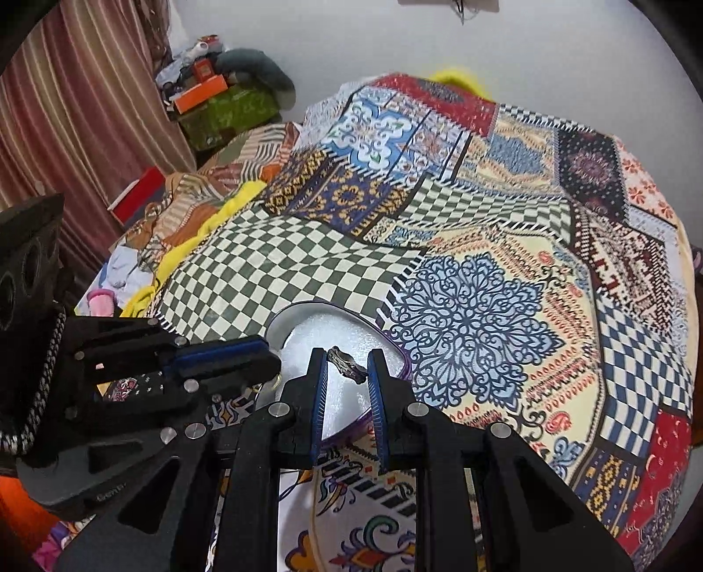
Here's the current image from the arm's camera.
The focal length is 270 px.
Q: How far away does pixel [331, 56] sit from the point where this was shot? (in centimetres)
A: 98.2
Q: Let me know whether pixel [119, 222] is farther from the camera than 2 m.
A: No.
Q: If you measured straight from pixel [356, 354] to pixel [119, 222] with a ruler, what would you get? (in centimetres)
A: 118.0
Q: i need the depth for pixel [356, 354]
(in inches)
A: 6.7
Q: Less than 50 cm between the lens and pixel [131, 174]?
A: No.
